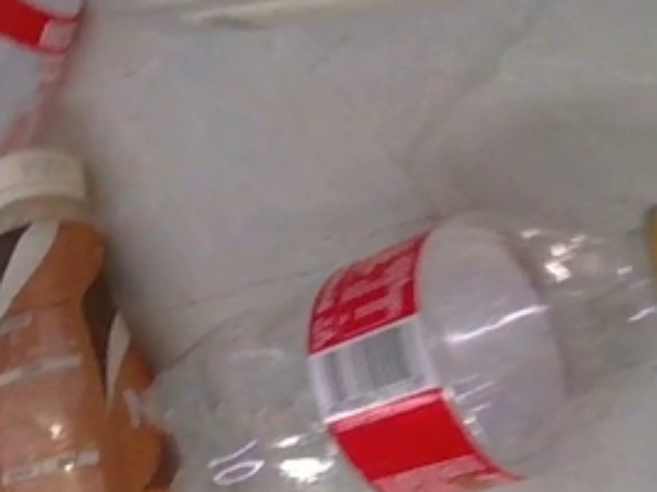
Which of pixel x=358, y=483 and pixel x=134, y=488 is the camera farther from?
1. pixel x=358, y=483
2. pixel x=134, y=488
2
From where the camera is, is pixel x=530, y=163 the more distant one compared to pixel x=394, y=394?
1. Yes
2. No
1
Give me the depth of pixel x=431, y=40.
1. 26.1 cm
2. 12.6 cm
1
